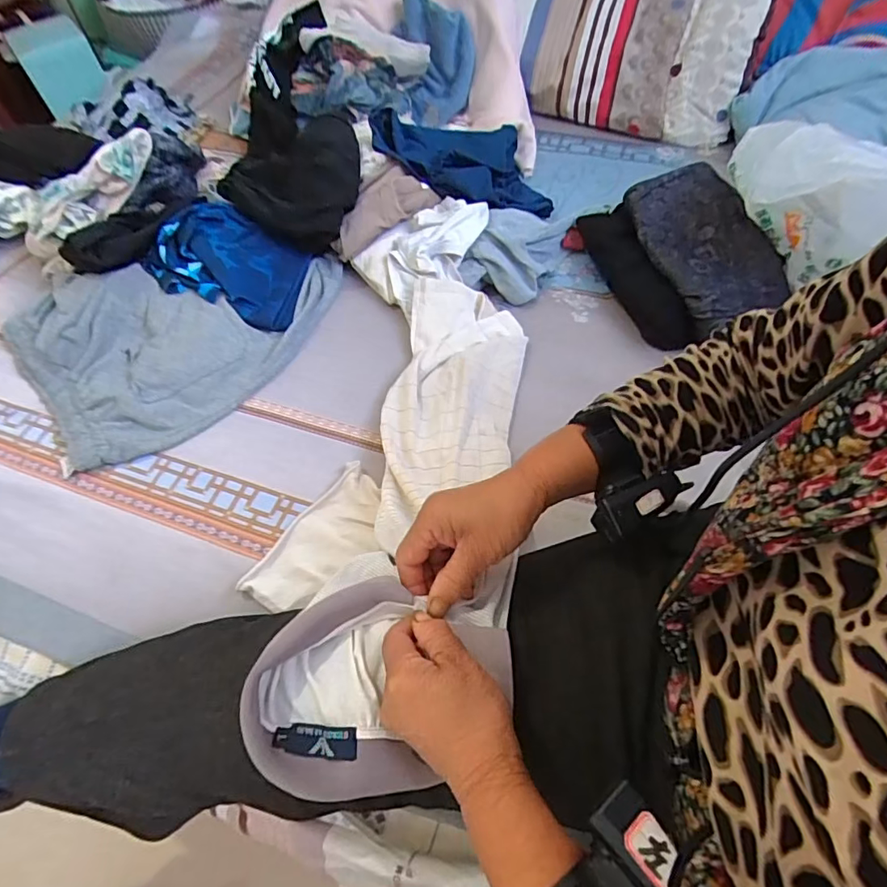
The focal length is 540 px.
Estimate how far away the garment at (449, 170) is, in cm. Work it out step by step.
Endpoints: (369, 118), (550, 215)
Real size ≈ 33.3 cm
Size in pixels = sqrt((550 - 369)^2 + (215 - 118)^2) = 205 px
Depth = focal length * real size / size in pixels = 540 * 33.3 / 205 = 87.7 cm
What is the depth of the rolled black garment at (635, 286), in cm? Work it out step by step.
Endpoints: (594, 213), (681, 348)
Real size ≈ 22.7 cm
Size in pixels = sqrt((681 - 594)^2 + (348 - 213)^2) = 161 px
Depth = focal length * real size / size in pixels = 540 * 22.7 / 161 = 76.1 cm
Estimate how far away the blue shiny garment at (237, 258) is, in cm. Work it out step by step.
Endpoints: (158, 232), (301, 290)
Real size ≈ 22.7 cm
Size in pixels = sqrt((301 - 158)^2 + (290 - 232)^2) = 154 px
Depth = focal length * real size / size in pixels = 540 * 22.7 / 154 = 79.6 cm
